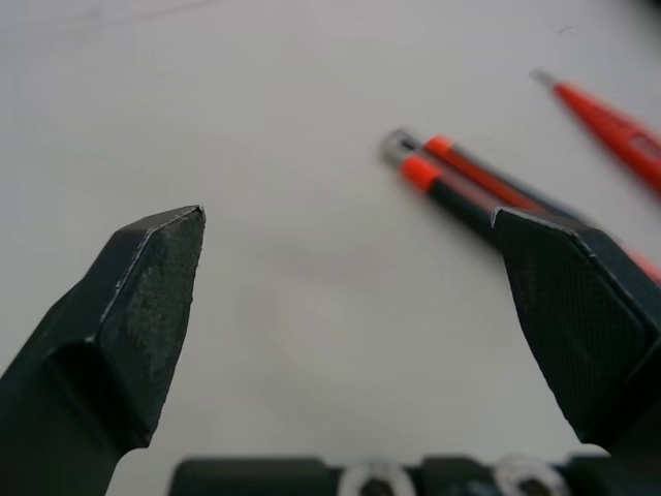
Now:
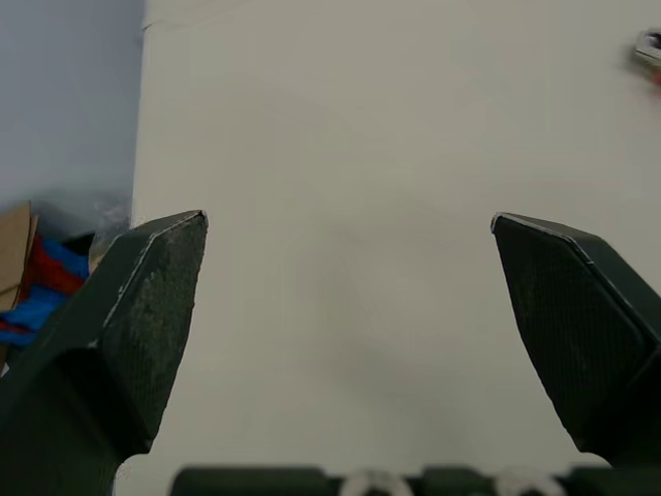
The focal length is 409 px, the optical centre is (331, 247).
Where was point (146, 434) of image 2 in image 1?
on the gripper
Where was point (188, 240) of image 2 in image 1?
on the gripper
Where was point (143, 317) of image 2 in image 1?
on the gripper
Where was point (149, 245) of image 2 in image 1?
on the gripper
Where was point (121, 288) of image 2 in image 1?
on the gripper
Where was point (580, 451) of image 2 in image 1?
on the gripper
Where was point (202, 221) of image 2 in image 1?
on the gripper
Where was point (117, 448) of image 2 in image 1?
on the gripper
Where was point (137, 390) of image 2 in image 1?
on the gripper
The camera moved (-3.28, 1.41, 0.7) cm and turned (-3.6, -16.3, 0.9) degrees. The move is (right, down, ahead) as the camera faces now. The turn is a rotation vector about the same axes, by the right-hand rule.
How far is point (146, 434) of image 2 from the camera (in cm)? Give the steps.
Match in image 1: it moves with the camera, so can't triangulate
Depth ≈ 6.5 cm
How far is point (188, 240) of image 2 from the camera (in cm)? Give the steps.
Match in image 1: it moves with the camera, so can't triangulate
Depth ≈ 8.6 cm
